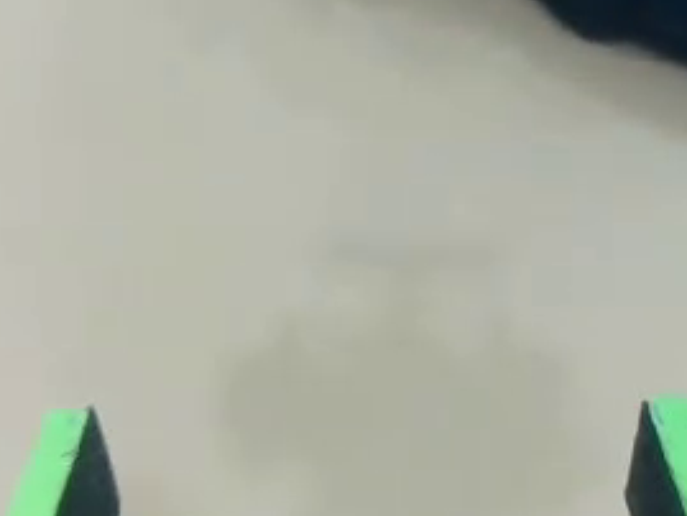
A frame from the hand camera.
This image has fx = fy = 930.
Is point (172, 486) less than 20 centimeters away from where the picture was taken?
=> no
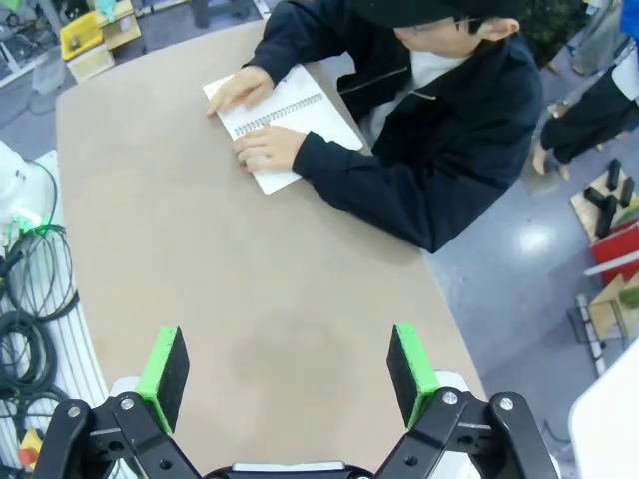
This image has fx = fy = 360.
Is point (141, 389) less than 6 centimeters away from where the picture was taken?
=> no
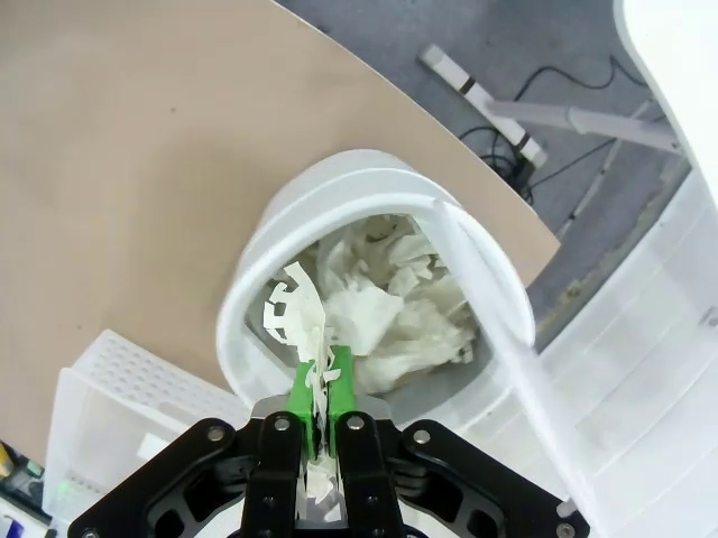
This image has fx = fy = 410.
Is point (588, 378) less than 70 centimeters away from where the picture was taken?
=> no
